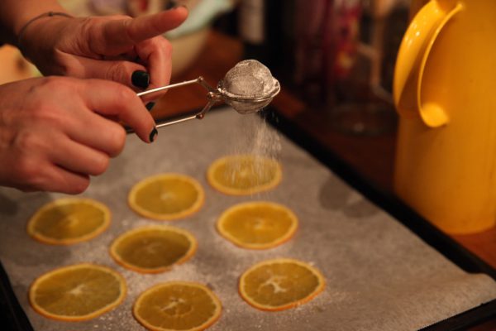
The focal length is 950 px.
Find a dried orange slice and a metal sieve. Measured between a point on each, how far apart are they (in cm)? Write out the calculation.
Dried orange slice: at (77, 292), depth ≈ 73.8 cm
Metal sieve: at (222, 96), depth ≈ 64.9 cm
Gap in the image plane ≈ 18.6 cm
Depth gap = 73.8 − 64.9 = 8.9 cm
Distance = √(gap in the image plane² + depth gap²) = √(18.6² + 8.9²) = 20.6 cm
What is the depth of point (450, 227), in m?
0.782
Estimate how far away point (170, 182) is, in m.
0.881
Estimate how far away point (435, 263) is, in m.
0.751
